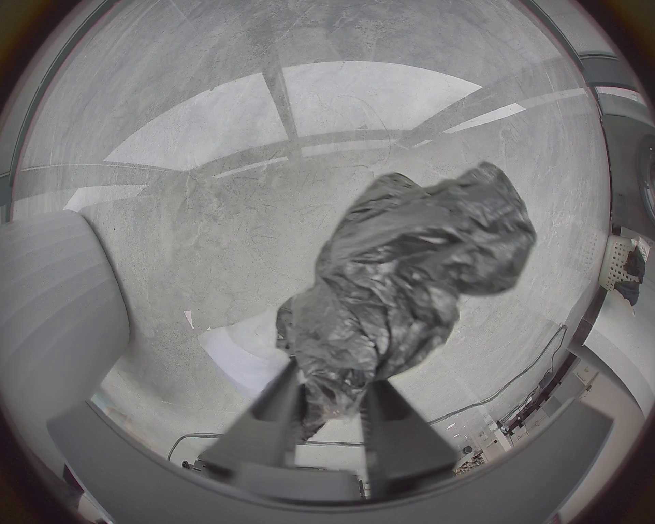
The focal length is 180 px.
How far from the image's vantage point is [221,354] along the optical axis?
0.439 feet

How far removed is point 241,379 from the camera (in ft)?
0.466

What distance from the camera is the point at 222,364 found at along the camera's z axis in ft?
0.452

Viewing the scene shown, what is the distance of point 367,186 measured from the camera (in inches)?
4.48

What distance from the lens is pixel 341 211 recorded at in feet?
0.397

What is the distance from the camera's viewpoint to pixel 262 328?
0.429 feet

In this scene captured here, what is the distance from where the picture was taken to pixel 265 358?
134mm
